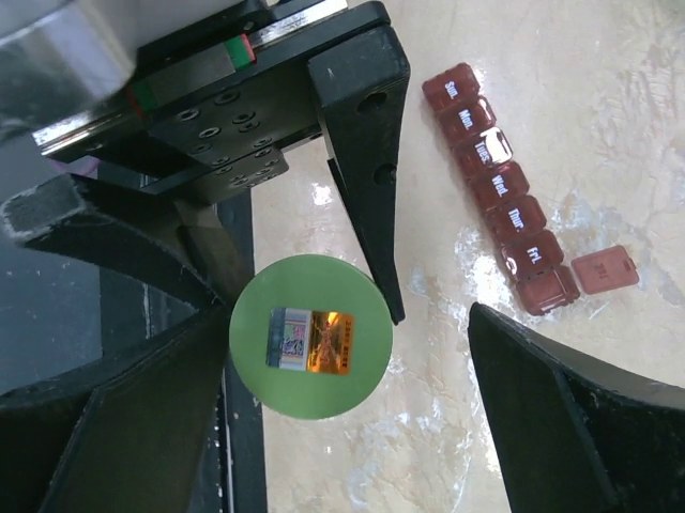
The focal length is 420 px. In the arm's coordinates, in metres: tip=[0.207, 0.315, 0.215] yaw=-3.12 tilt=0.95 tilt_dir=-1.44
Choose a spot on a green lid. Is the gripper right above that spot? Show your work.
Green lid: at (348, 315)
Going straight down, the gripper lands at: (347, 313)
Offset right in the image ≈ 0.004 m
Offset up in the image ≈ 0.001 m
Image right, in the arm's axes = (cos(yaw), sin(yaw)) = (cos(-3.12), sin(-3.12)) = (-1.000, -0.022)
Image up, in the arm's axes = (-sin(yaw), cos(yaw)) = (0.022, -1.000)
Move = offset right × image right + offset up × image up = 0.004 × (-1.000, -0.022) + 0.001 × (0.022, -1.000) = (-0.004, -0.001) m
Target = tip + move = (0.207, 0.315) + (-0.004, -0.001) = (0.203, 0.314) m
Length of the move = √((-0.004)² + (-0.001)²) = 0.004 m
Lined up (within 0.02 m)? 0.004 < 0.02, so yes
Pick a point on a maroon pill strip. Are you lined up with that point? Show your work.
Maroon pill strip: at (515, 218)
Going straight down, the gripper lands at: (347, 313)
Offset right in the image ≈ 0.095 m
Offset up in the image ≈ 0.061 m
Image right, in the arm's axes = (cos(yaw), sin(yaw)) = (cos(-3.12), sin(-3.12)) = (-1.000, -0.022)
Image up, in the arm's axes = (-sin(yaw), cos(yaw)) = (0.022, -1.000)
Move = offset right × image right + offset up × image up = 0.095 × (-1.000, -0.022) + 0.061 × (0.022, -1.000) = (-0.094, -0.063) m
Target = tip + move = (0.207, 0.315) + (-0.094, -0.063) = (0.113, 0.252) m
Length of the move = √((-0.094)² + (-0.063)²) = 0.113 m
Lined up (within 0.02 m)? 0.113 ≥ 0.02, so no
